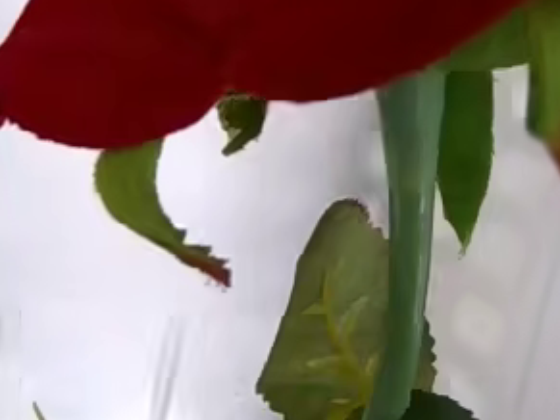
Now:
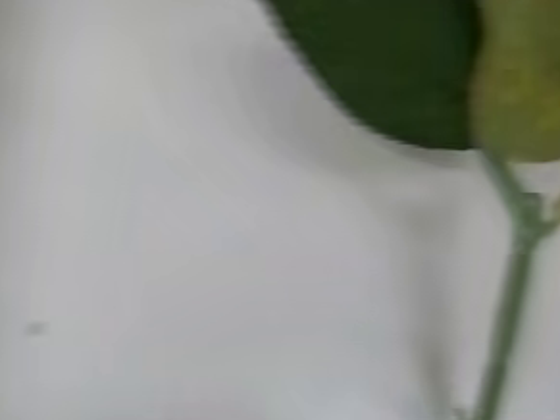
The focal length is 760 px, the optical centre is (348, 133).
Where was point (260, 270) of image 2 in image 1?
out of view
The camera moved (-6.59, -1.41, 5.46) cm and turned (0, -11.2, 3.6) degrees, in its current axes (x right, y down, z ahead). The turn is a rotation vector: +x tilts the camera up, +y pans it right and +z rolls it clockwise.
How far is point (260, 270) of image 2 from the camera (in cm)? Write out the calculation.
Same point in image 1: out of view, so can't triangulate
Estimated depth ~ 17.9 cm
